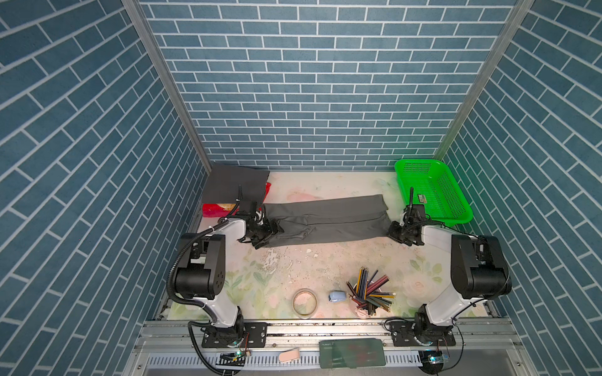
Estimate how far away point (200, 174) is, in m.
1.171
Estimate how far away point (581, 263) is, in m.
0.575
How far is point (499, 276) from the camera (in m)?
0.479
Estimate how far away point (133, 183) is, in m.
0.727
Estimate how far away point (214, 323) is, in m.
0.608
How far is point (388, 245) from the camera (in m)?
0.964
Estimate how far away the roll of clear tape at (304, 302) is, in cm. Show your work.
Actual size ≈ 9.3 cm
Endpoints: (295, 312), (314, 293)
Size in pixels = √((314 - 295)² + (312 - 293)²) = 27 px
Focal length ≈ 230 px
Distance from the camera = focal length · actual size / size in pixels = 230 · 9.3 / 27 = 79.2 cm
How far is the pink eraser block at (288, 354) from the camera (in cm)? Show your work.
Actual size ≈ 7.0 cm
Endpoints: (277, 357), (300, 352)
Size in pixels = √((300 - 277)² + (357 - 352)²) = 24 px
Distance from the camera = focal length · actual size / size in pixels = 230 · 7.0 / 24 = 67.1 cm
